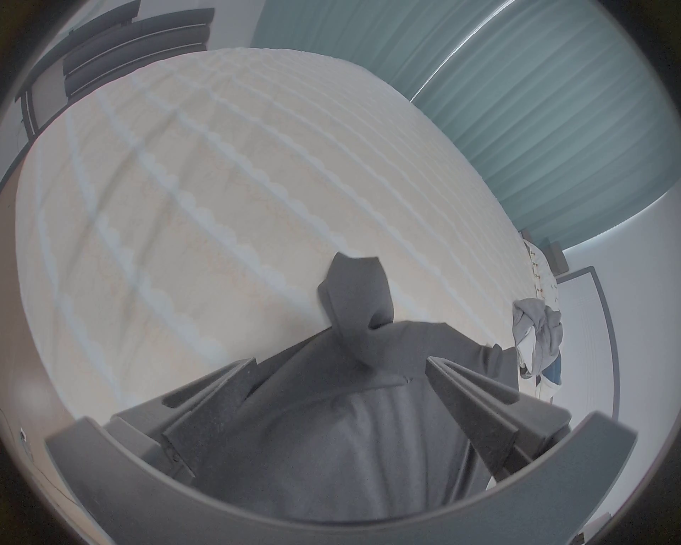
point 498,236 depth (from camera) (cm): 54
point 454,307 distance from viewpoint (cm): 26
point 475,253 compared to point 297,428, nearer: point 297,428
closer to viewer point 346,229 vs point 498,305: point 346,229
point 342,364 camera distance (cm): 15
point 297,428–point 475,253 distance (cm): 46
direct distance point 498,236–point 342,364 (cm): 73
